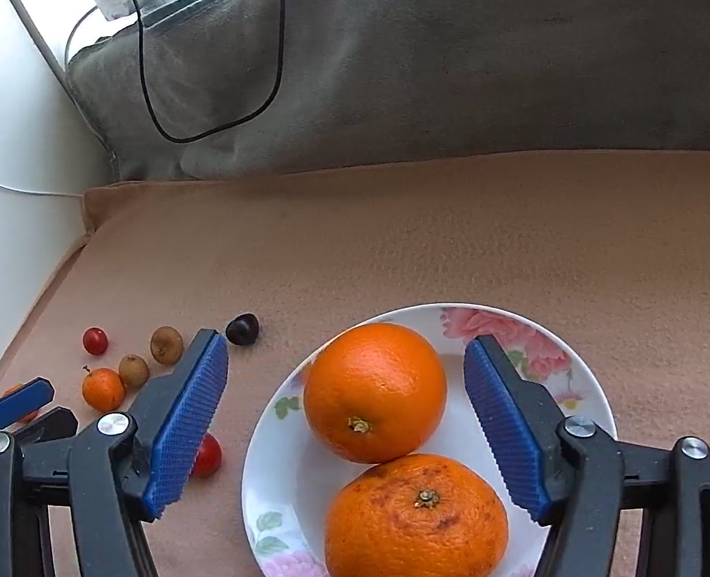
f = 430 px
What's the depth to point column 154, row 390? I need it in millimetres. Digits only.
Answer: 91
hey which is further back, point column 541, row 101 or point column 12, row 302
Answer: point column 12, row 302
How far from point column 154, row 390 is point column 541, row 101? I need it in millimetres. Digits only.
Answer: 284
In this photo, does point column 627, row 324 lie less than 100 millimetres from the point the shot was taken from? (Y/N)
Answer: N
